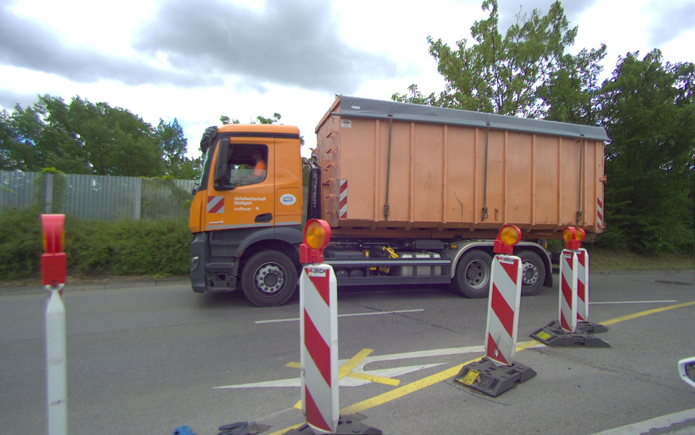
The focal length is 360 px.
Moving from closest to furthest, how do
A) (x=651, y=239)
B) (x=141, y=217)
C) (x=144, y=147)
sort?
(x=141, y=217), (x=651, y=239), (x=144, y=147)

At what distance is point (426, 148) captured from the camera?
7238 mm

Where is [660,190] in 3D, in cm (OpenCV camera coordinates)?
(1263, -114, 1450)

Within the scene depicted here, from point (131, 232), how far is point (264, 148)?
4.07 metres

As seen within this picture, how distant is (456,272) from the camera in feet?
24.2

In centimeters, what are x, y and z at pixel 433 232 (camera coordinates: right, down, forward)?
(190, 26, 808)

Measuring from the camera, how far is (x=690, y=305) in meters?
7.01

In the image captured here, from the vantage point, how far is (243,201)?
20.7ft

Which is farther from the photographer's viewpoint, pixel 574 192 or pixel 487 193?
pixel 574 192

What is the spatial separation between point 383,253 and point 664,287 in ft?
24.9

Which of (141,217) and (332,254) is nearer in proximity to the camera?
(332,254)

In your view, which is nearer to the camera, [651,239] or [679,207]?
[651,239]

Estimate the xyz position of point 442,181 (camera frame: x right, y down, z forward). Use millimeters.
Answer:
(1909, -762, 7361)

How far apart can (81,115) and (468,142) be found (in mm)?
32290

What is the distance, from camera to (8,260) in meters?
8.01

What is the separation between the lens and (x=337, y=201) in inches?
327

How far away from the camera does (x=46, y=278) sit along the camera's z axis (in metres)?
7.58

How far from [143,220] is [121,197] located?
1499 millimetres

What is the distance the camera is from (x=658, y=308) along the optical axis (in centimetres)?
664

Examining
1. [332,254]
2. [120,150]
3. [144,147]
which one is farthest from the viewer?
[144,147]

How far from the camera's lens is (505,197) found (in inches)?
307

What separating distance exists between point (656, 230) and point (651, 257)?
3.62 ft

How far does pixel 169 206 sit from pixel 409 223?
7.15 meters
